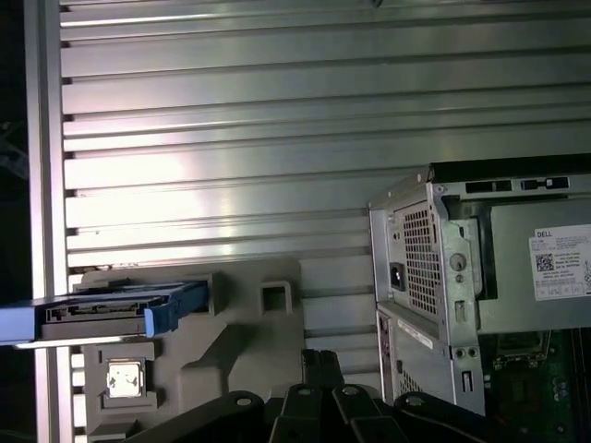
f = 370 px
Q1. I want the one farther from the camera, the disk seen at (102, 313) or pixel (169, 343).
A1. Pixel (169, 343), it's more distant.

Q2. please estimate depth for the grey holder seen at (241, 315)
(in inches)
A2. 14.2 in.

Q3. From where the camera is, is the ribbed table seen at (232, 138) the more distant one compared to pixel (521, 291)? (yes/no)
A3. yes

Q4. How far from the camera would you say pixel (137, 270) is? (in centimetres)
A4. It's about 36.5 cm away.

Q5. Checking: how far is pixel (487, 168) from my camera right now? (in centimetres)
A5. It's roughly 20.8 cm from the lens.

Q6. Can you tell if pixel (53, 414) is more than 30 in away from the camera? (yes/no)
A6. no

